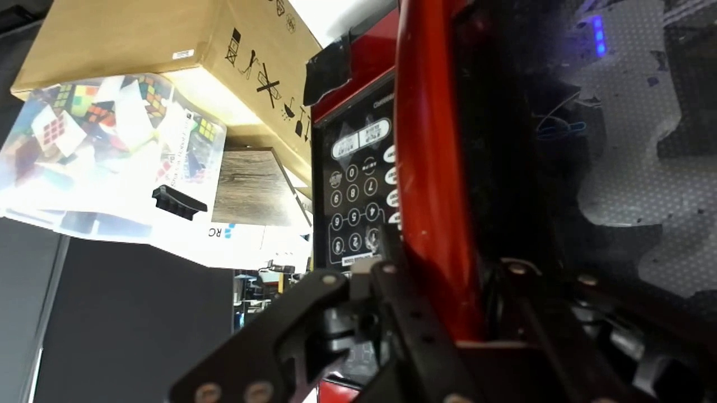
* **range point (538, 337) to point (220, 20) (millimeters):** 854
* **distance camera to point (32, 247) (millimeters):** 1142
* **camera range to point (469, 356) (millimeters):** 92
